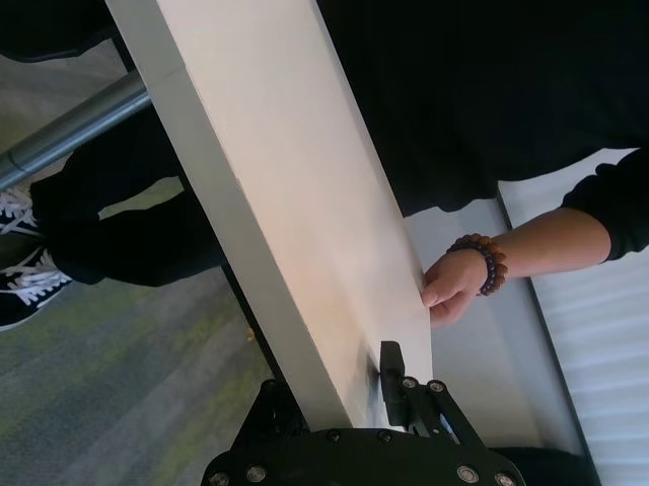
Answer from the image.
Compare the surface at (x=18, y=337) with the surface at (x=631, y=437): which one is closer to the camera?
the surface at (x=18, y=337)

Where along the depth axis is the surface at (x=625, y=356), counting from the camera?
1.23 m

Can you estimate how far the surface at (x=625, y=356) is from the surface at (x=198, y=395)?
1.32 m

